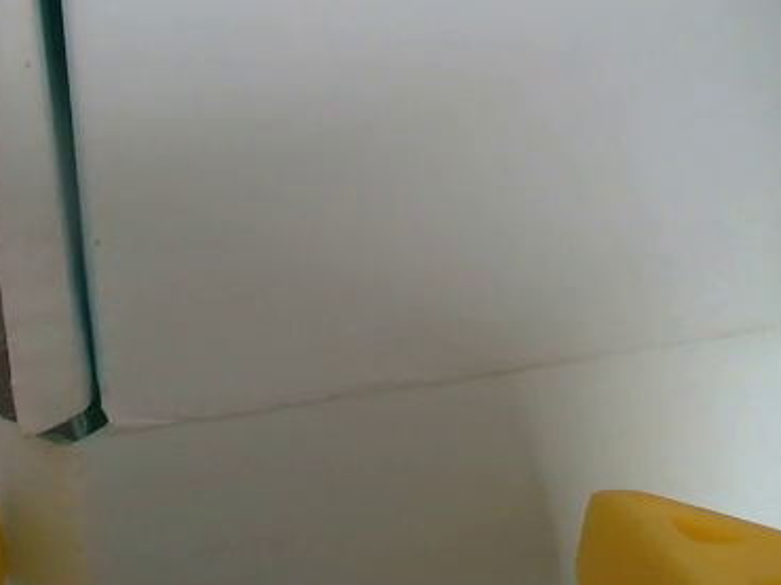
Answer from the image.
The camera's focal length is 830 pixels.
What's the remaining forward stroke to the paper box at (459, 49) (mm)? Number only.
20

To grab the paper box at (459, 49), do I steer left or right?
right

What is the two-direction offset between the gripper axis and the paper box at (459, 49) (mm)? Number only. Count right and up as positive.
18, 50

